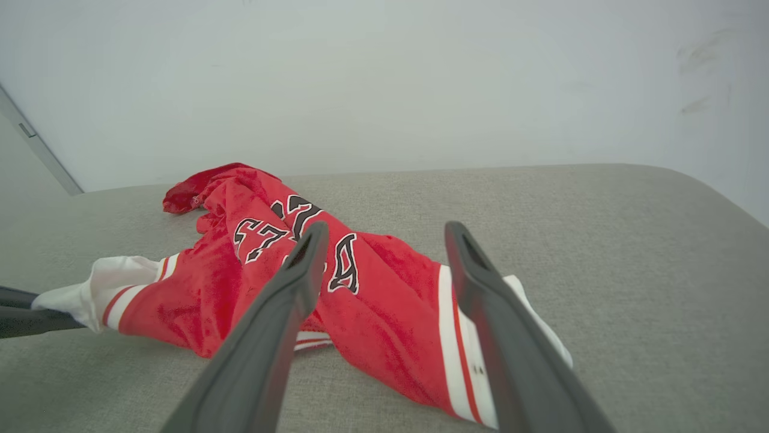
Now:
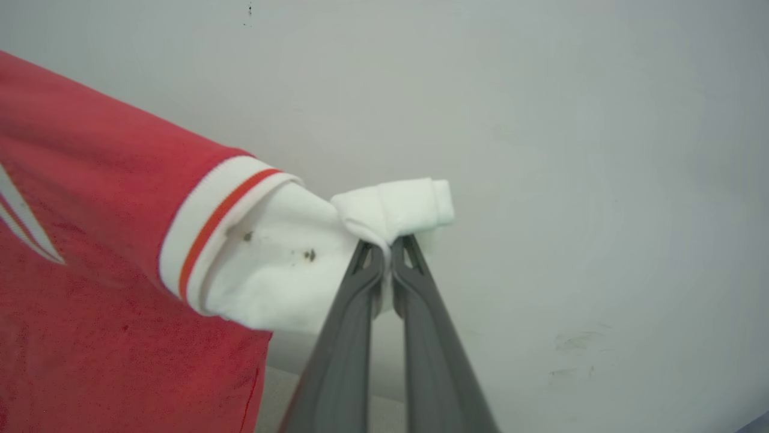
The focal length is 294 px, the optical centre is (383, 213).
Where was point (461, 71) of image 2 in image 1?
out of view
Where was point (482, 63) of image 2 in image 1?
out of view
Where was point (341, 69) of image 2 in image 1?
out of view
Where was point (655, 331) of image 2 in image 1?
out of view
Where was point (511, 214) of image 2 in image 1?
out of view
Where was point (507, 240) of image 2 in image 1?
out of view
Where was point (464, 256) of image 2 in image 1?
out of view
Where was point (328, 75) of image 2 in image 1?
out of view
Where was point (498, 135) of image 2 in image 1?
out of view
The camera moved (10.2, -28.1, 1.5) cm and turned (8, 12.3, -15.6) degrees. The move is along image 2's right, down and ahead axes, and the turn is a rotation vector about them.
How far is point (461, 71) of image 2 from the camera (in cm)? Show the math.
Match in image 1: out of view, so can't triangulate
Depth ≈ 36.5 cm
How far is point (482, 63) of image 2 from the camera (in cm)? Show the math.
Match in image 1: out of view, so can't triangulate
Depth ≈ 34.6 cm
